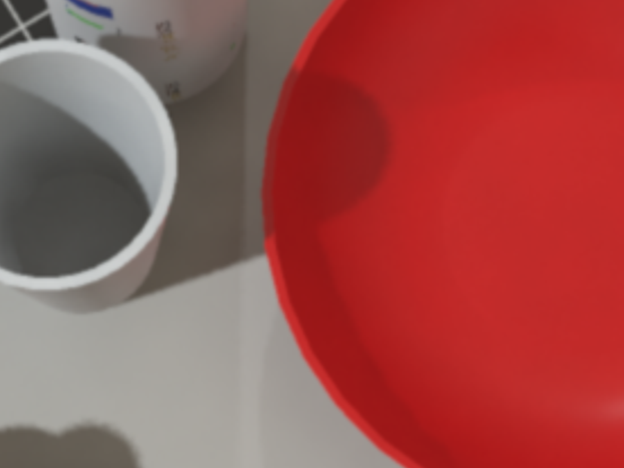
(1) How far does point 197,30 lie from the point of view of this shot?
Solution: 59.2 cm
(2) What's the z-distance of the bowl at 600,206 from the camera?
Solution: 65.3 cm
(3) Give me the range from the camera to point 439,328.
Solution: 64.4 cm
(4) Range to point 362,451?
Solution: 64.1 cm
